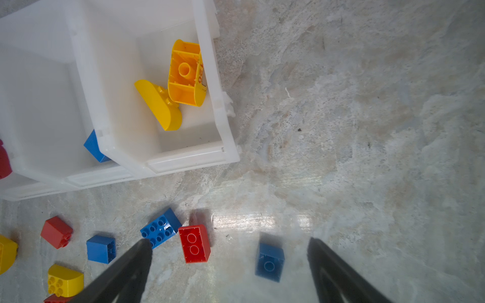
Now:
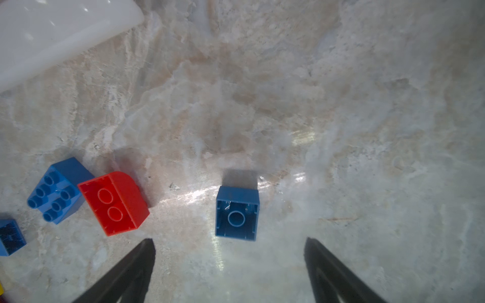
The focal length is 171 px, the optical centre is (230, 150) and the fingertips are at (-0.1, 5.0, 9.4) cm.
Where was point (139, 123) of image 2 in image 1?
[217, 196]
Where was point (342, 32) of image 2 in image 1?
[337, 174]
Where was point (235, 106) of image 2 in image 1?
[275, 198]
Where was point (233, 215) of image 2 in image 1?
[267, 263]
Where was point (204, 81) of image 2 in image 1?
[259, 182]
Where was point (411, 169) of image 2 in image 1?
[377, 253]
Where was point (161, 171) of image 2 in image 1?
[223, 226]
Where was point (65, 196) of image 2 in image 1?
[167, 234]
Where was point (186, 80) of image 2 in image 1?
[249, 180]
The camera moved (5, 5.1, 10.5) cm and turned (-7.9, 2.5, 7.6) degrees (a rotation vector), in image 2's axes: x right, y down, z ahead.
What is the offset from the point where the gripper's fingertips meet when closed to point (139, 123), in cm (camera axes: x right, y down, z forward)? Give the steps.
Match in image 1: (217, 196)
Lens distortion: small
With the camera's turn undone = (217, 196) rotated by (7.9, -2.5, -7.6) degrees = (214, 173)
Shift in x = 214 − 139 = 75 px
Pixels from centre = 214 − 230 = -16 px
Depth = (focal length × move right − pixels from centre × move ahead) ÷ shift = (171 × 5 − (-16) × 10.5) ÷ 75 = (855 − (-168)) ÷ 75 = 1023 ÷ 75 = 13.6 cm
Right of the camera = (x − centre x) × depth ÷ focal length = (139 − 230) × 13.6 ÷ 171 = -7.2 cm
Down from the camera = (y − centre y) × depth ÷ focal length = (123 − 150) × 13.6 ÷ 171 = -2.1 cm
From the fingertips = (right, down, depth) − fingertips = (-7.2, -2.1, 13.6) − (-0.1, 5.0, 9.4) = (-7.1, -7.1, 4.2) cm
Is that point where the fingertips would close? no
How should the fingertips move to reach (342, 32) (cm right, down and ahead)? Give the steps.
Match in image 1: (337, 174)
Lens distortion: small, but non-square pixels can throw off triangulation
Depth by eye ≈ 10.7 cm
Right of the camera ≈ 7.1 cm
Down from the camera ≈ -7.0 cm
From the fingertips = (right, down, depth) − fingertips = (7.1, -7.0, 10.7) − (-0.1, 5.0, 9.4) = (7.2, -12.0, 1.3) cm
Is that point where the fingertips would close? no
